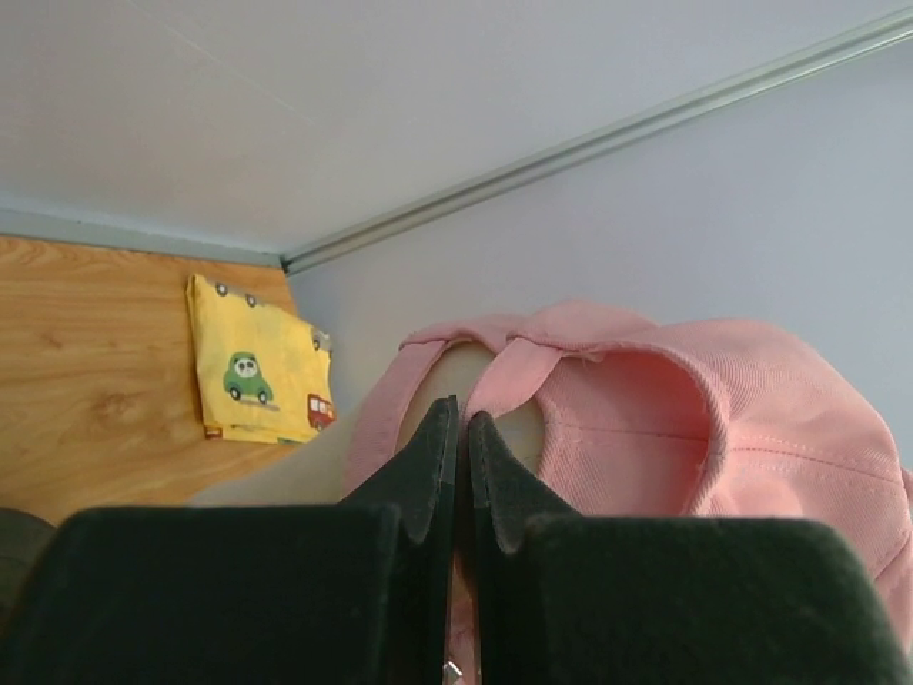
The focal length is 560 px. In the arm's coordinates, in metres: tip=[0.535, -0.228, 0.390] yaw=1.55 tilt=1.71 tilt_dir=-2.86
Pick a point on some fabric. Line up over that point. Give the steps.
Fabric: at (721, 417)
Where the gripper would land: (462, 416)
Gap right in the picture ≈ 0.027 m
Gap up in the picture ≈ 0.000 m
Picture right, in the arm's axes = (cos(yaw), sin(yaw)) = (cos(1.55), sin(1.55)) = (0.021, 1.000)
Picture up, in the arm's axes = (-sin(yaw), cos(yaw)) = (-1.000, 0.021)
Move = gap right × picture right + gap up × picture up = 0.027 × (0.021, 1.000) + 0.000 × (-1.000, 0.021) = (0.001, 0.027) m
Goal = tip + move = (0.535, -0.228) + (0.001, 0.027) = (0.536, -0.201) m
Length of the move = √(0.001² + 0.027²) = 0.027 m
Lined up before moving (within 0.02 m)? 0.027 ≥ 0.02, so no
